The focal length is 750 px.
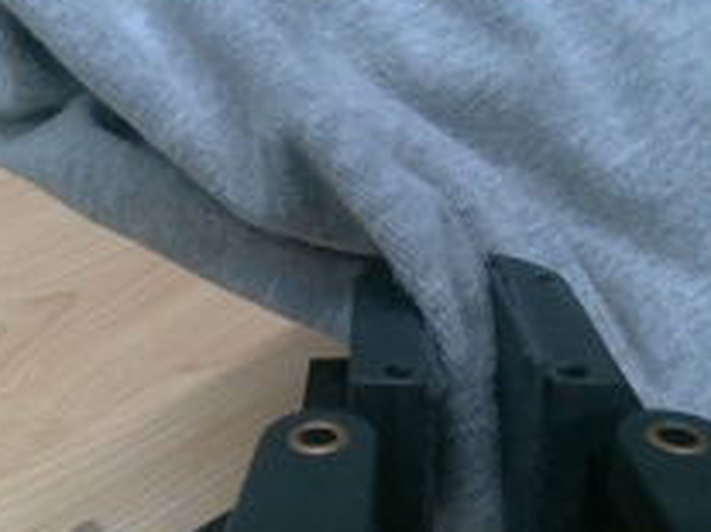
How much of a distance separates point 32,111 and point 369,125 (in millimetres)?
61

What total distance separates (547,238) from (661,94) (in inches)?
2.10

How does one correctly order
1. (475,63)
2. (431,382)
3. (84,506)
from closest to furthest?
(431,382), (475,63), (84,506)

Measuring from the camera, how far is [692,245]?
15.2 cm

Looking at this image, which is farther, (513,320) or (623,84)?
(623,84)

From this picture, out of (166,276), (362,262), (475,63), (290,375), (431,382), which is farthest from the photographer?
(166,276)

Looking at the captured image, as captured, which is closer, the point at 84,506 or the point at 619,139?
the point at 619,139

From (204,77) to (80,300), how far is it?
18.3 cm

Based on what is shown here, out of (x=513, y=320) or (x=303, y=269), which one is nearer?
(x=513, y=320)

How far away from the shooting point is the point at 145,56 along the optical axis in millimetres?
104

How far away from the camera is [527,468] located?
8.2 cm

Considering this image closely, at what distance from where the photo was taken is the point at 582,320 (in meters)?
0.087

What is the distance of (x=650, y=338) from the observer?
0.138 meters

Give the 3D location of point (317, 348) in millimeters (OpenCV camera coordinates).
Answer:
(-13, 28, 257)

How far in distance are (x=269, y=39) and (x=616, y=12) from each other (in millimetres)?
95

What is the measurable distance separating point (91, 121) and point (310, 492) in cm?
8.1

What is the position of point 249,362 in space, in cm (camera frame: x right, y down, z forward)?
(-3.6, 3.3, 25.4)

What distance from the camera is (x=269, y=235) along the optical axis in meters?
0.115

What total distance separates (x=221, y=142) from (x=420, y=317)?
0.035 m

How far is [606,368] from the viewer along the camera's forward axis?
3.05 inches

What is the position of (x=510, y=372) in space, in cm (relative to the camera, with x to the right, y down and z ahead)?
(1.9, 1.3, 9.0)

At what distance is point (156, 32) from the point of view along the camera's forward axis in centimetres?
11.1

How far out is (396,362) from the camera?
82mm
